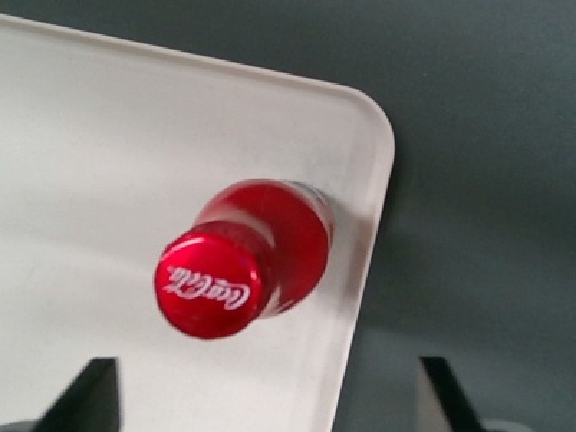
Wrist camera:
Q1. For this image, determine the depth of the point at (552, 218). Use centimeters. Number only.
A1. 30.4

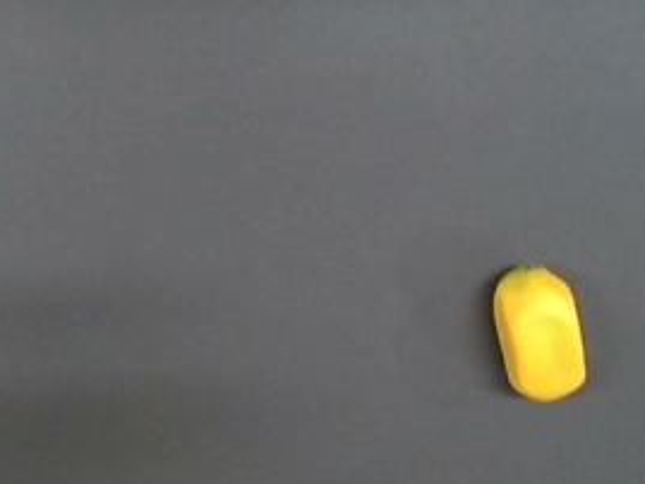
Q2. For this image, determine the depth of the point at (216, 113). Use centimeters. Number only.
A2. 54.8

